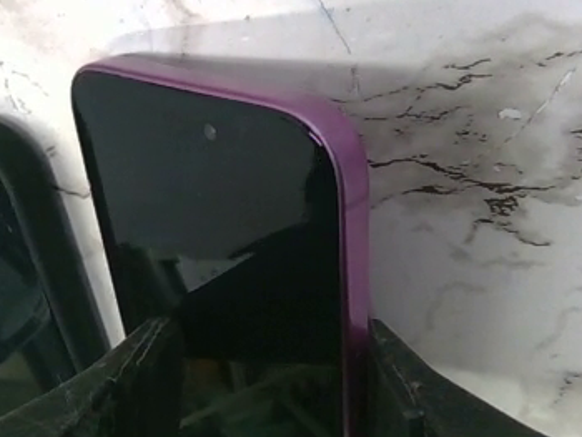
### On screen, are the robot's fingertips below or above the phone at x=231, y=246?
Below.

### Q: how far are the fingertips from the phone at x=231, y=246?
Roughly 1.0 inches.

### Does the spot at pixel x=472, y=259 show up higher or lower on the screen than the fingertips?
Higher.

